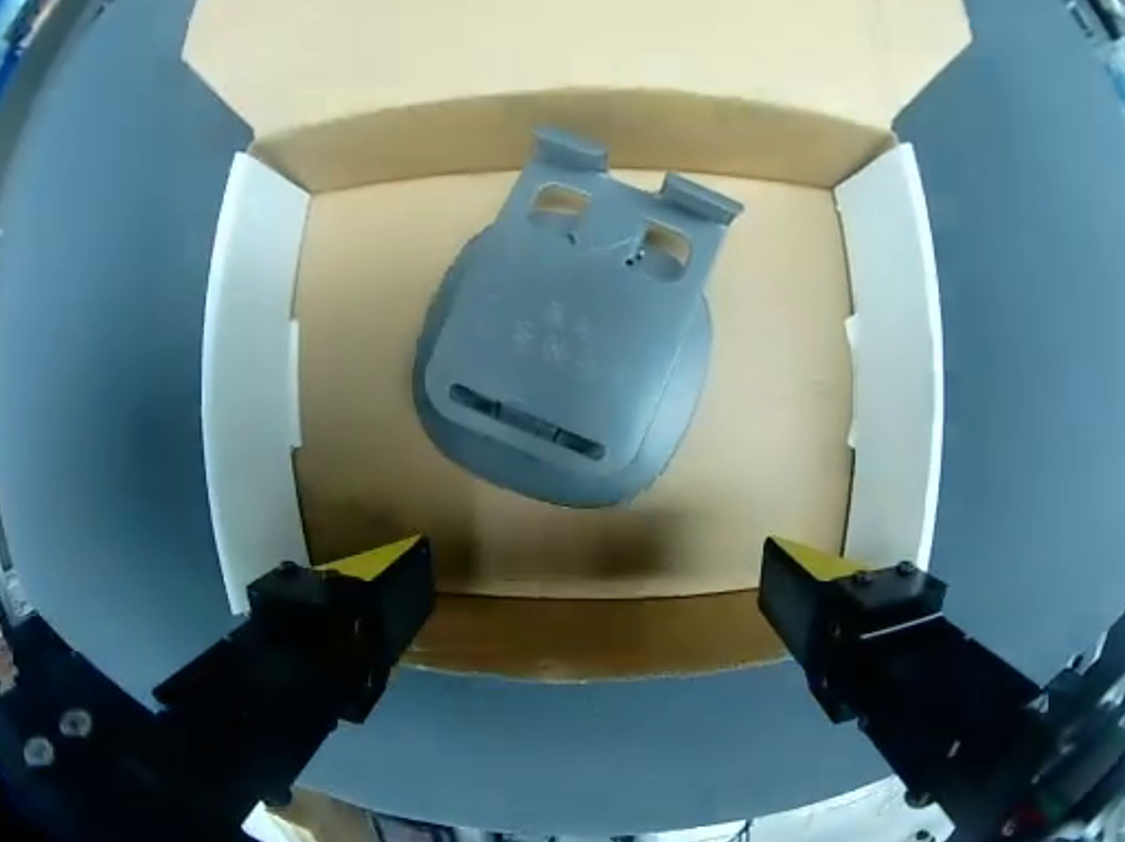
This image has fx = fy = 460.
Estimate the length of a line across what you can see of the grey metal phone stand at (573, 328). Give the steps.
Physical size ≈ 9.6 cm
Edge pixels: (511, 492), (629, 185)
Apparent size = √((629 − 511)² + (492 − 185)²) = 329 px
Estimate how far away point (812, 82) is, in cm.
10.3
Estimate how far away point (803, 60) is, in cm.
10.1
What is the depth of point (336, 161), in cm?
12.1
